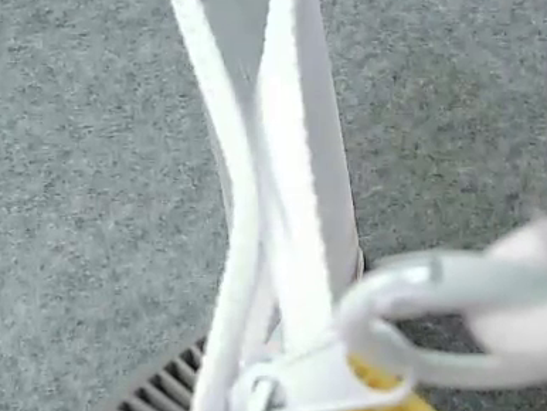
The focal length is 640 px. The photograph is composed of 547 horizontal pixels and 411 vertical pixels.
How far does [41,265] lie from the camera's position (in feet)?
1.027

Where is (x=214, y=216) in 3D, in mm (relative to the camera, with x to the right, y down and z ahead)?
(-29, 5, 317)

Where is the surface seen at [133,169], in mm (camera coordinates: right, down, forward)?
(-72, -18, 334)

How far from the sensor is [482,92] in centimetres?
33.4

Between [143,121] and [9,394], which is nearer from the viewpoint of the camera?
[9,394]

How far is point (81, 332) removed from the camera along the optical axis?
29.6cm

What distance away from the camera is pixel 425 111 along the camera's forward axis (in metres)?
0.332

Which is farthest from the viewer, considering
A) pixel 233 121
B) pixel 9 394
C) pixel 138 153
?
pixel 138 153

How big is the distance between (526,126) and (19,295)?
0.855ft

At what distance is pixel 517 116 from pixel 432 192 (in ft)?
0.202

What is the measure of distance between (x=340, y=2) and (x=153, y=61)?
0.365 feet

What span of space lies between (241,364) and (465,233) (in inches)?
8.86

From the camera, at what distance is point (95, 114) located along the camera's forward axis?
352mm

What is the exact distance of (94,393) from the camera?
282 millimetres

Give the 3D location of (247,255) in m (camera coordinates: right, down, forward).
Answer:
(-0.004, 0.008, 0.099)

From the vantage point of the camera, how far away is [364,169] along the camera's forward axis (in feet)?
1.050

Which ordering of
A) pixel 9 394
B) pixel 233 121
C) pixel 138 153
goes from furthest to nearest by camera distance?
pixel 138 153 > pixel 9 394 > pixel 233 121

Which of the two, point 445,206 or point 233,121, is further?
point 445,206

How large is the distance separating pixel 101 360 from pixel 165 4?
20.9 cm

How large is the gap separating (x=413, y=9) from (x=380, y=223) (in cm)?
13.4

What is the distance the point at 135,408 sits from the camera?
0.316ft

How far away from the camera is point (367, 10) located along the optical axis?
1.204 ft

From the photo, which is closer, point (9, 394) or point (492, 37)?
point (9, 394)
